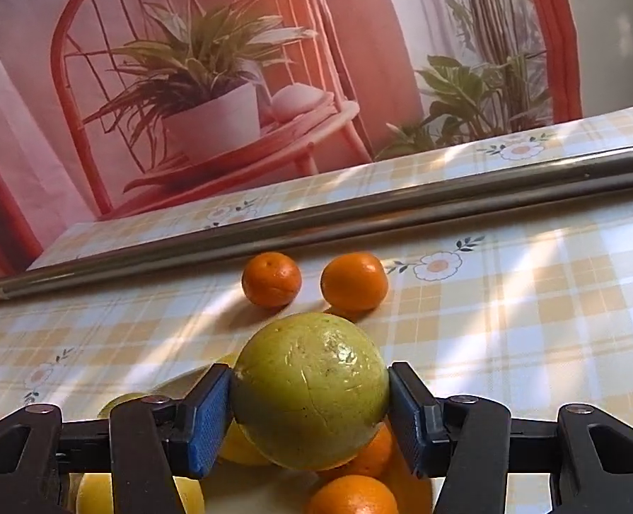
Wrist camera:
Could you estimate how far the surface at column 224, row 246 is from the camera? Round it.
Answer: The surface at column 224, row 246 sits about 16 inches away.
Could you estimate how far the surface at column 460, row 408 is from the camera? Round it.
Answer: The surface at column 460, row 408 sits about 4 inches away.
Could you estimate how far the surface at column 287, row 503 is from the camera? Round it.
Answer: The surface at column 287, row 503 sits about 9 inches away.
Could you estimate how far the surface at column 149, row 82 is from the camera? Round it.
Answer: The surface at column 149, row 82 sits about 27 inches away.
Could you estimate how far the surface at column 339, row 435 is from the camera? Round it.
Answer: The surface at column 339, row 435 sits about 5 inches away.
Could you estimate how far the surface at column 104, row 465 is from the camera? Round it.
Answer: The surface at column 104, row 465 sits about 3 inches away.
